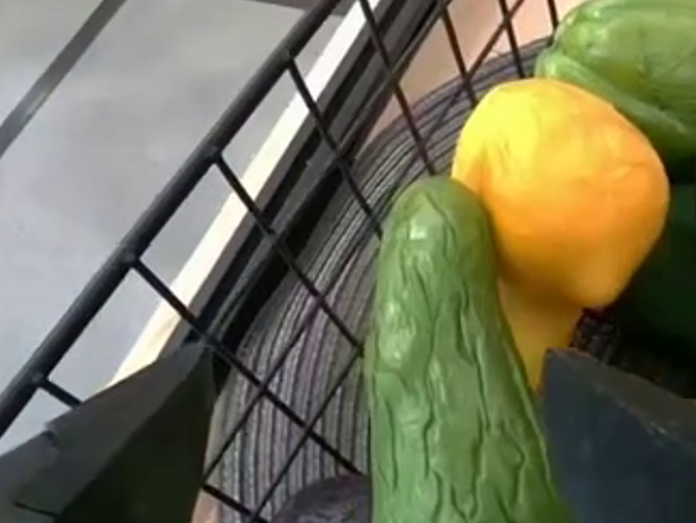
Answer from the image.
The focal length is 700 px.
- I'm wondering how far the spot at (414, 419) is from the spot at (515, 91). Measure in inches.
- 3.8 inches
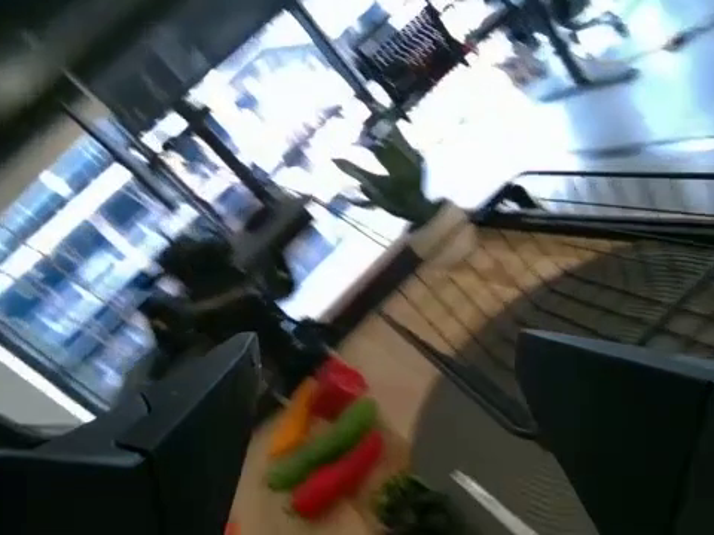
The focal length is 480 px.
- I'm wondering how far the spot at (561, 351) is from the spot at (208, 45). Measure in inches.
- 136.6 inches
